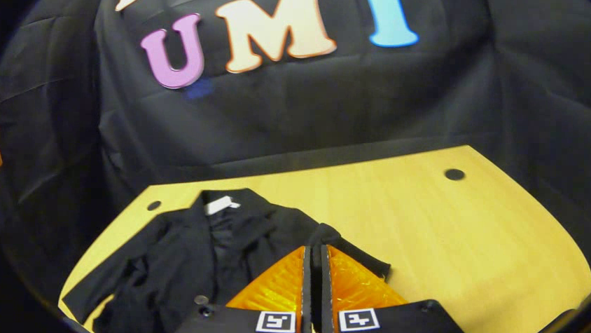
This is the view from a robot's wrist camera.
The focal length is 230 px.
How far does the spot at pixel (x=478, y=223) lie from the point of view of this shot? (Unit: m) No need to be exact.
0.28 metres
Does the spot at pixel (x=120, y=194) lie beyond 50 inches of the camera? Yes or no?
No
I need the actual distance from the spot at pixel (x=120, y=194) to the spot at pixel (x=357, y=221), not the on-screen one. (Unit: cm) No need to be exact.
104 centimetres
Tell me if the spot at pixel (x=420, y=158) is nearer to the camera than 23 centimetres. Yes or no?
No
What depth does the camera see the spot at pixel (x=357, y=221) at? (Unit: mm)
375 millimetres
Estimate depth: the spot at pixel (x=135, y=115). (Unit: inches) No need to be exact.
30 inches
